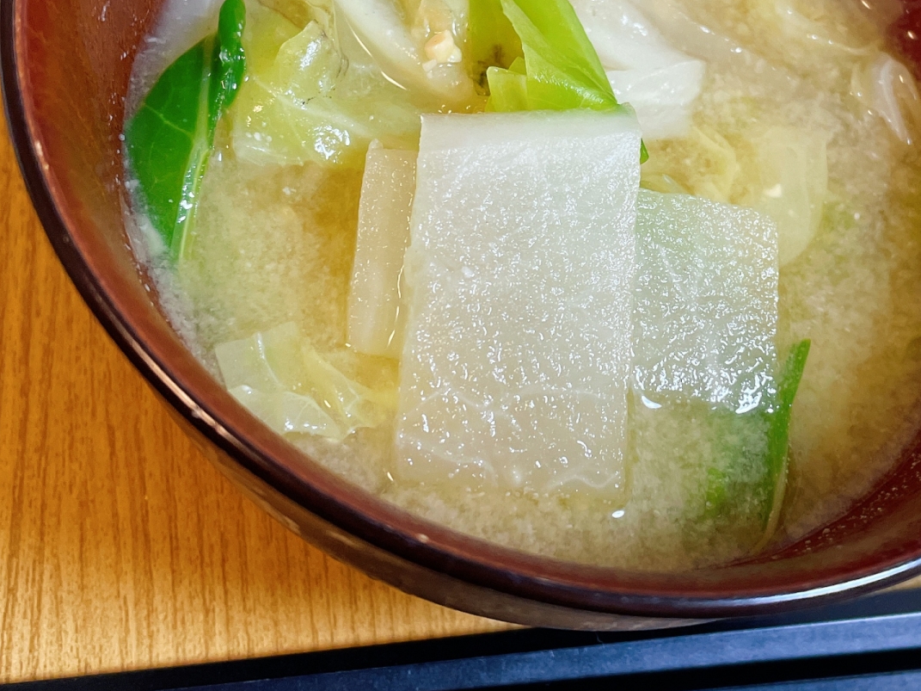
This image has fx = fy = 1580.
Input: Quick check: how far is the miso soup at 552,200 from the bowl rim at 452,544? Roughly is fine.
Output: 5 cm
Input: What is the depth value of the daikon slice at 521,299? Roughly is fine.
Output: 16 cm
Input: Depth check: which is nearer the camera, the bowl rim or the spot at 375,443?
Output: the bowl rim
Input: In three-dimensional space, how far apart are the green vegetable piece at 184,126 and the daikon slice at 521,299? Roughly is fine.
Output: 4 cm
